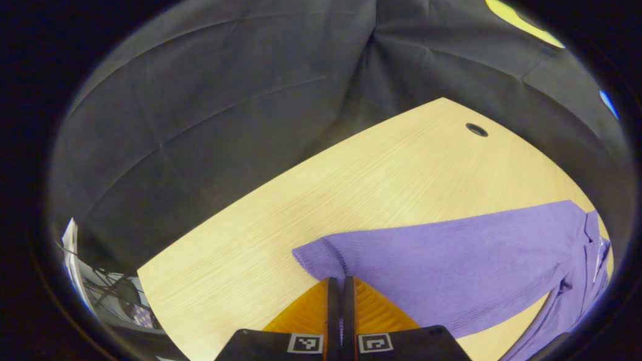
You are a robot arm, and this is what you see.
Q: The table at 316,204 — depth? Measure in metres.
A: 0.207
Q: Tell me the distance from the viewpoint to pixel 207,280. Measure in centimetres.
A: 14.1
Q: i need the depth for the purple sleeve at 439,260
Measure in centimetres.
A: 14.6
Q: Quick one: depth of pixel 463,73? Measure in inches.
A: 17.5
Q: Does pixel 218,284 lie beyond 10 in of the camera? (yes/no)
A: No.
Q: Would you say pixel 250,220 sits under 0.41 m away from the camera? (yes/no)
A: Yes.
